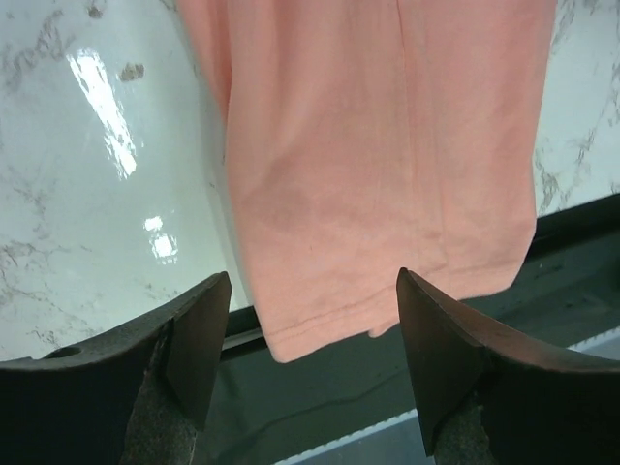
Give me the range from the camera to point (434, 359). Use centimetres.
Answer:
10.2 cm
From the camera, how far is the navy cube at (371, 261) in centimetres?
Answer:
I can't tell, because I don't see any navy cube.
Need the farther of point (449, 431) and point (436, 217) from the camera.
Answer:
point (436, 217)
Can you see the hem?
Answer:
yes
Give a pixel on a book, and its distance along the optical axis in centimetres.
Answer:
I don't see the book anywhere in the frame.
